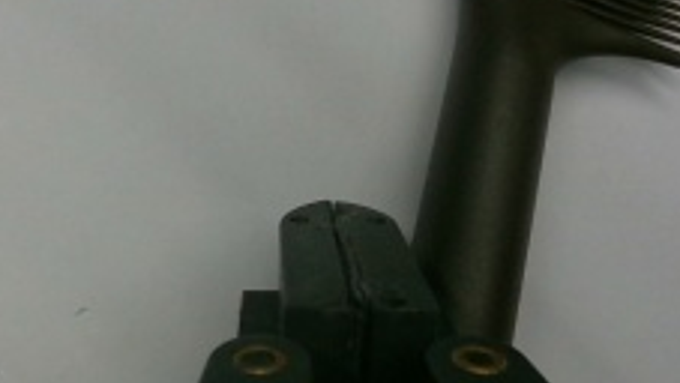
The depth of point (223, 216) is 5in.
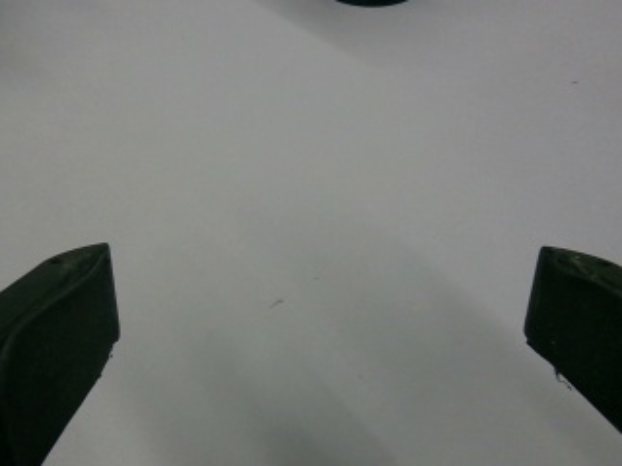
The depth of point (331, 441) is 6in.
